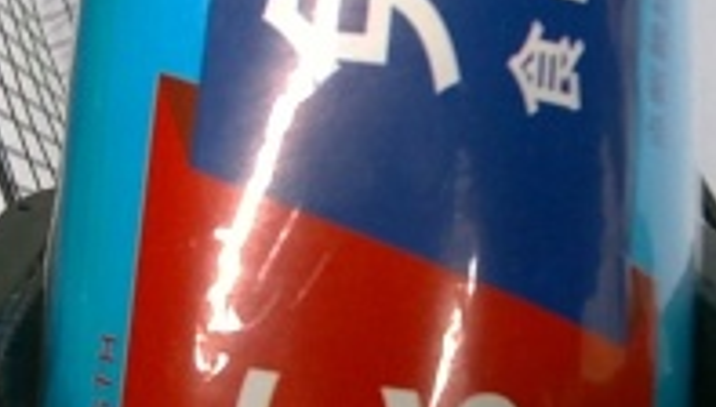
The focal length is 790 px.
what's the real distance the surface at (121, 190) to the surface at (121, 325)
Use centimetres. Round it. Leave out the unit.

1

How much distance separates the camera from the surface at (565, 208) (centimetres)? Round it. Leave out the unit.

6

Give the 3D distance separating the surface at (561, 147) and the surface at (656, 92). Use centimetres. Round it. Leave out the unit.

1

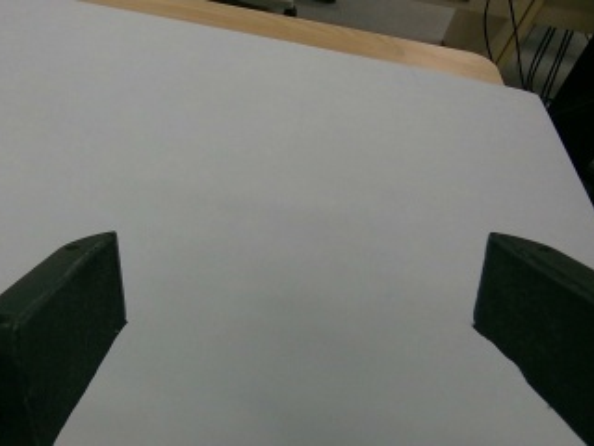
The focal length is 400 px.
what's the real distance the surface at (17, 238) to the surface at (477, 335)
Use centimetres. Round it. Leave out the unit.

20

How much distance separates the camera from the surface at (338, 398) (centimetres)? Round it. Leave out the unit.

15

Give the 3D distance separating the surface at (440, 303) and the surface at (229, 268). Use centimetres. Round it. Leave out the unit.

9

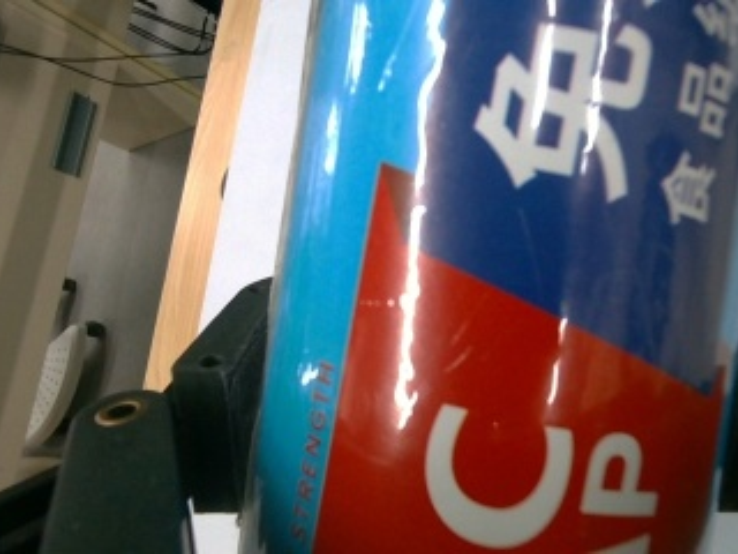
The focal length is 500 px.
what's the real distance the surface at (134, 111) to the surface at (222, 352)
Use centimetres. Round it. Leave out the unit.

171

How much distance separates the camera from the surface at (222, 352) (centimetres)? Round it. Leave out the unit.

8

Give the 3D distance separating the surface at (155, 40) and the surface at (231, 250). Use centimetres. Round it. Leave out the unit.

138

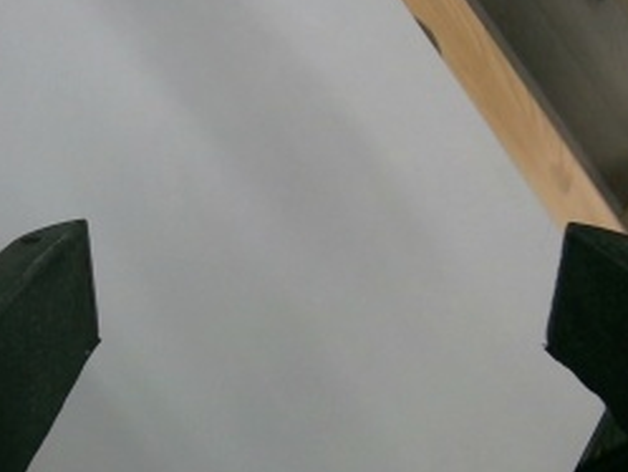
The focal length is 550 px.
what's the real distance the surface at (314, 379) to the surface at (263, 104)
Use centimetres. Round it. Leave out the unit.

14

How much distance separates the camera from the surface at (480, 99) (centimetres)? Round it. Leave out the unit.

40

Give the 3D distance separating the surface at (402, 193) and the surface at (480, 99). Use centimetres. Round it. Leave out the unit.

14

